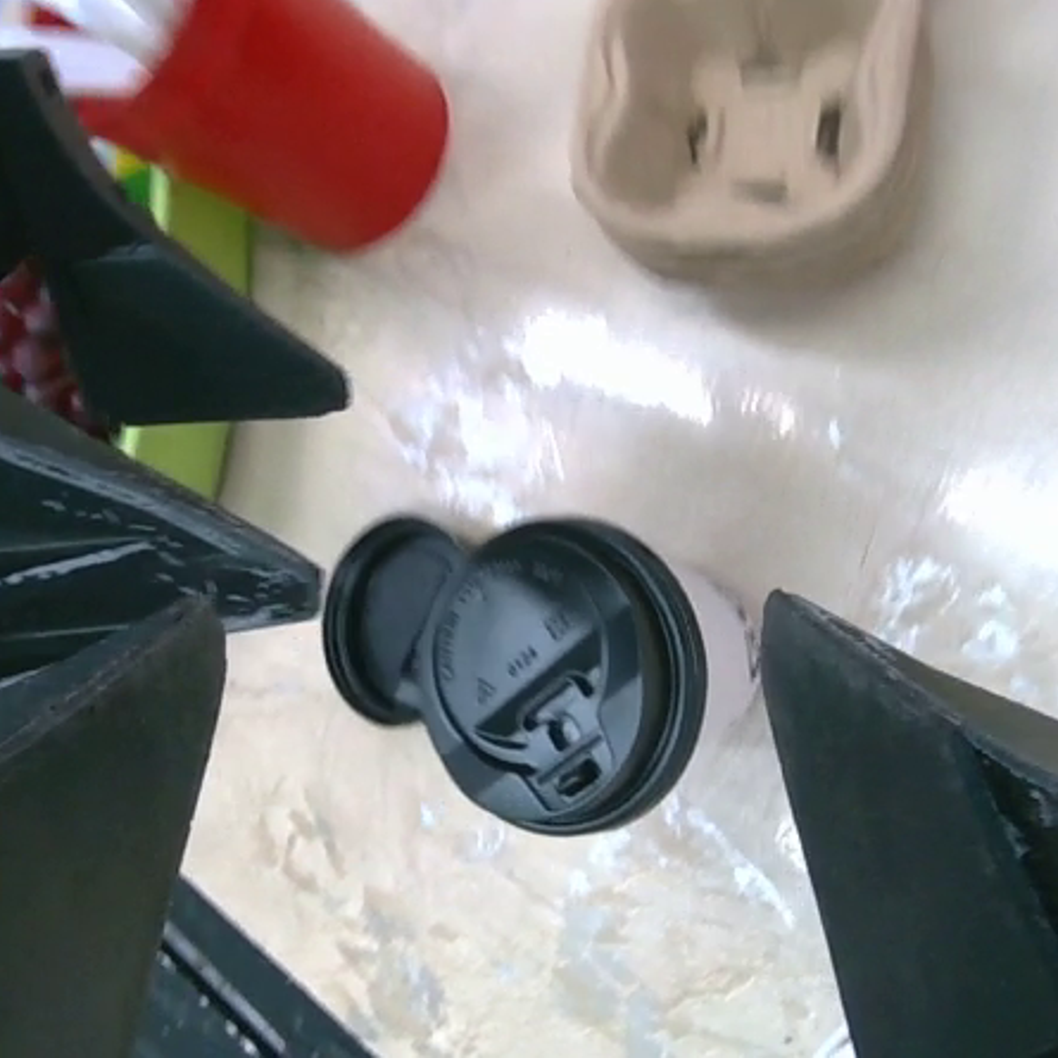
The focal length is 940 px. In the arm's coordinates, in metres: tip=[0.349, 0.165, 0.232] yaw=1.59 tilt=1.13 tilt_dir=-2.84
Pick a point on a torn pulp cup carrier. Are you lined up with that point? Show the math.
Torn pulp cup carrier: at (754, 77)
Going straight down, the gripper lands at: (814, 644)
Offset right in the image ≈ 0.005 m, after correcting for the viewing angle (in raw pixels, the point is left of the landing spot)
Offset up in the image ≈ 0.193 m
Image right, in the arm's axes = (cos(yaw), sin(yaw)) = (cos(1.59), sin(1.59)) = (-0.019, 1.000)
Image up, in the arm's axes = (-sin(yaw), cos(yaw)) = (-1.000, -0.019)
Move = offset right × image right + offset up × image up = 0.005 × (-0.019, 1.000) + 0.193 × (-1.000, -0.019) = (-0.193, 0.001) m
New position = tip + move = (0.349, 0.165) + (-0.193, 0.001) = (0.156, 0.166) m
Length of the move = √((-0.193)² + 0.001²) = 0.193 m
Lined up (within 0.02 m)? 0.193 ≥ 0.02, so no
